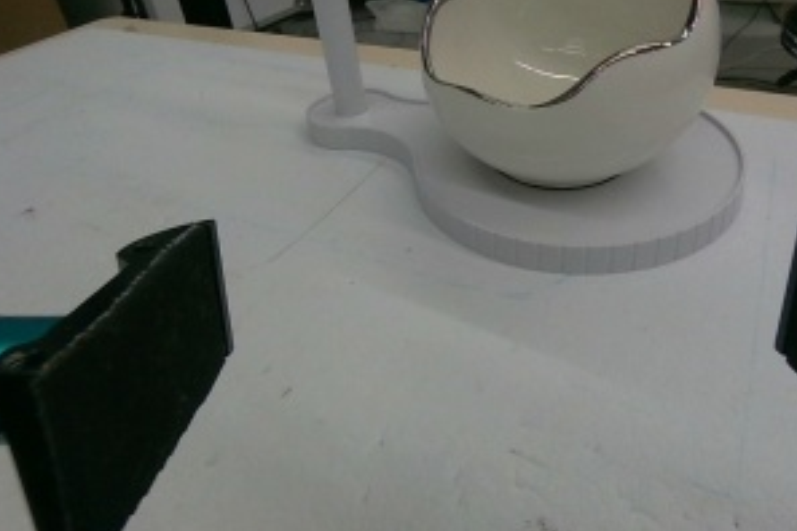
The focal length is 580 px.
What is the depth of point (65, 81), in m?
0.493
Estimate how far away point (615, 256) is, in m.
0.244
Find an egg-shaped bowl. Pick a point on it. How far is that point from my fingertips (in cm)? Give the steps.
Where the fingertips would meet: pixel (485, 264), depth: about 11.2 cm
Egg-shaped bowl: pixel (570, 49), depth: about 30.2 cm
Forward = object depth - fingertip depth = 30.2 - 11.2 = 19.0 cm
Right of the fingertips: about 6.0 cm
Down from the fingertips: about -9.7 cm
Total distance = sqrt(forward^2 + right^2 + down^2) = sqrt(19.0^2 + 6.0^2 + (-9.7)^2) = 22.2 cm
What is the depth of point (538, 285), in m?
0.246
